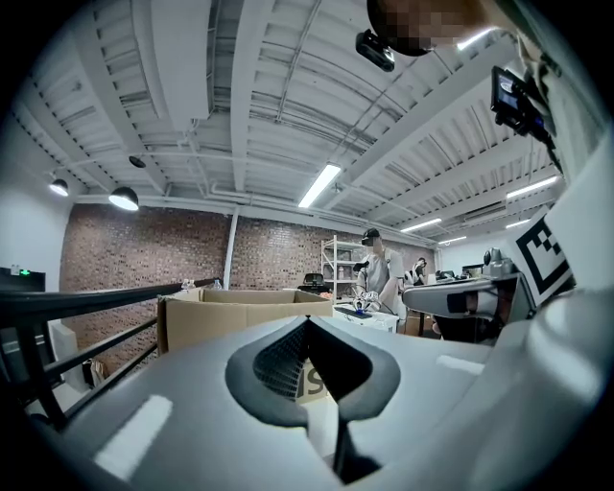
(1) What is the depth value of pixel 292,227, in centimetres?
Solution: Approximately 350.6 cm.
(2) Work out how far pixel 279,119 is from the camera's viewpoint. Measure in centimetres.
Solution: Approximately 146.4 cm.
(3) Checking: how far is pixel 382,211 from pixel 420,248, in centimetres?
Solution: Approximately 337.5 cm.
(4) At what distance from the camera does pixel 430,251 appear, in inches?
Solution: Approximately 213.1 in.
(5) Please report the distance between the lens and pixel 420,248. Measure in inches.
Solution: Approximately 204.6 in.
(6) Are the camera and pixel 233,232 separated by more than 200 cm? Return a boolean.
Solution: True
